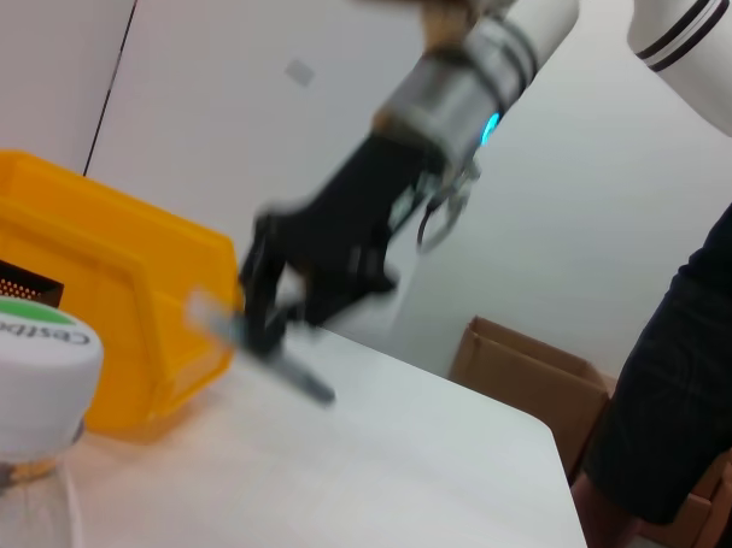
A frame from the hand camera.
> Along the viewing direction, how far away is the dark-clothed bystander at pixel 678,382?
around 1.17 m
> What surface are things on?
A white tabletop
> The dark-clothed bystander at pixel 678,382 and pixel 312,512: distance?
around 0.88 m
> I'd like the distance from the camera to pixel 645,137.
around 3.01 m
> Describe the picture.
A blurry robot arm with a black gripper holds a slim grey object over a white table with a yellow bin and a white-lidded clear container, while a person in dark clothing is partly visible at the right.
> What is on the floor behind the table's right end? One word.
Box
> Estimate the distance from the camera to pixel 77,425.
around 0.14 m
